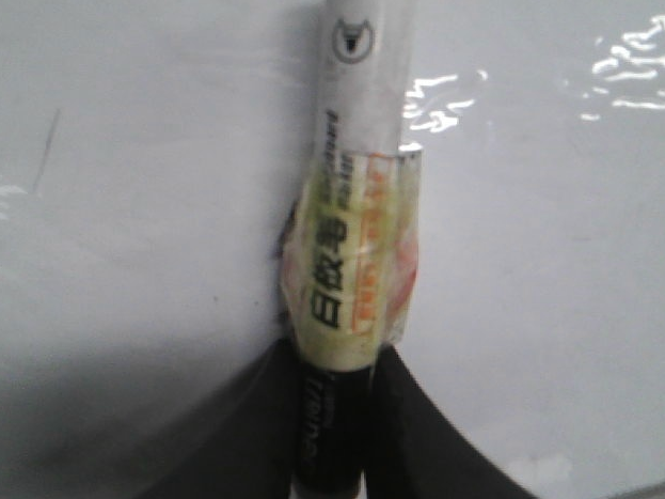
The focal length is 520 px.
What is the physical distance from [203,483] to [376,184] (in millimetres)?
48

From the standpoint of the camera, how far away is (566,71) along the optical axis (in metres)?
0.116

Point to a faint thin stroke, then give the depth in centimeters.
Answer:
(45, 154), 10.4 centimeters

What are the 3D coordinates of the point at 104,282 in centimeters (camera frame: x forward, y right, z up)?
(11.3, -4.8, -0.7)

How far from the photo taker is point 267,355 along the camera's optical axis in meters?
0.119

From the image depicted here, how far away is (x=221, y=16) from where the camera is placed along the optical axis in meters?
0.102

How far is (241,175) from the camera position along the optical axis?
0.111 metres

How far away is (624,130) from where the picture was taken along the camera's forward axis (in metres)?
0.122

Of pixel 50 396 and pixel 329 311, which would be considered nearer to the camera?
pixel 329 311

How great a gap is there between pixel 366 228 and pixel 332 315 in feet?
0.053

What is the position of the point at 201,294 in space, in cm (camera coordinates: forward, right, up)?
(11.7, -2.9, -1.0)

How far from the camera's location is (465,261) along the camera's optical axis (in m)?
0.124

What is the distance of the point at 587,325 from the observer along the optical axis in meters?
0.135

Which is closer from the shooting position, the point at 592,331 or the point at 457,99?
the point at 457,99

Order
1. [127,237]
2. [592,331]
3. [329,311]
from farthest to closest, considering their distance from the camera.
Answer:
[592,331], [127,237], [329,311]

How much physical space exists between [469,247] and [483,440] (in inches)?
2.09

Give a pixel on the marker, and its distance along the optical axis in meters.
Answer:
(358, 209), 0.083 meters

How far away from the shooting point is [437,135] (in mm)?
115
